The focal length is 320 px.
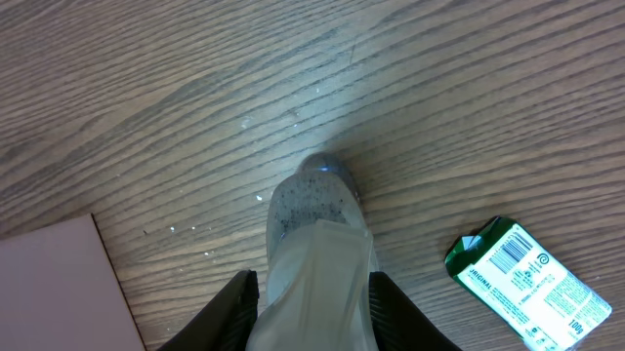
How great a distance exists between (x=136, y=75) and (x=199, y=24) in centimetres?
6.1

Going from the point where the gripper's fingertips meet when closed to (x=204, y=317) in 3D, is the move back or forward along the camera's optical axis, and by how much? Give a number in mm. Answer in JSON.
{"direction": "back", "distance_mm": 29}

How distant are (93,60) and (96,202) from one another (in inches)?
4.33

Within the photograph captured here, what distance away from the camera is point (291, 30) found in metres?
0.22

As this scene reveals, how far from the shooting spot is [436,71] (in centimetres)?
21.5

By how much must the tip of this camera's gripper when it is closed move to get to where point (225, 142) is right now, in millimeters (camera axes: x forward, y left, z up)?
(142, 63, 58)

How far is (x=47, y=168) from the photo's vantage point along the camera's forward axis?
25.3 centimetres

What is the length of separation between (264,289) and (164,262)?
0.08m

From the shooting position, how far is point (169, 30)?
0.23m

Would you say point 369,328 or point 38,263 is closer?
point 369,328

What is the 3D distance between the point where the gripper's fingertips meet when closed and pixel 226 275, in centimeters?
17.7

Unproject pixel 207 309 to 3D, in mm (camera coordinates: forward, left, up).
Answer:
(69, 22, -30)

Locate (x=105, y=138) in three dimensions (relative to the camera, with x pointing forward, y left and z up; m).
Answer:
(0.244, 0.158, 0.027)

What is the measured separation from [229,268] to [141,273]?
76mm

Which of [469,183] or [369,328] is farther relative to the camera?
[469,183]

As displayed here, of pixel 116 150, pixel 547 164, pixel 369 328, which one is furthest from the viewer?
pixel 116 150

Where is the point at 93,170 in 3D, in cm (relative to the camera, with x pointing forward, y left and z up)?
(25.0, 17.2, 0.3)

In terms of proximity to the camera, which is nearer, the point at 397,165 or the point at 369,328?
the point at 369,328

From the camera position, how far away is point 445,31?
0.693 ft

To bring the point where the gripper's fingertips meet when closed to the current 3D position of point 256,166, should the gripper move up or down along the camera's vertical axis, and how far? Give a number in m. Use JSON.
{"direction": "up", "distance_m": 0.041}

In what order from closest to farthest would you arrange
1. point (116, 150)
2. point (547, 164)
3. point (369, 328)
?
point (369, 328), point (547, 164), point (116, 150)

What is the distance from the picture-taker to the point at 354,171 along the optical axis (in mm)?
231

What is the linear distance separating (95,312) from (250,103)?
0.22 metres

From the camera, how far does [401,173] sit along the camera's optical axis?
8.97 inches

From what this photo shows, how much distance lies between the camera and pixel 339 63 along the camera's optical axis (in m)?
0.22

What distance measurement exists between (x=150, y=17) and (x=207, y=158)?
0.11 m

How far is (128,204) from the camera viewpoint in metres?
0.25
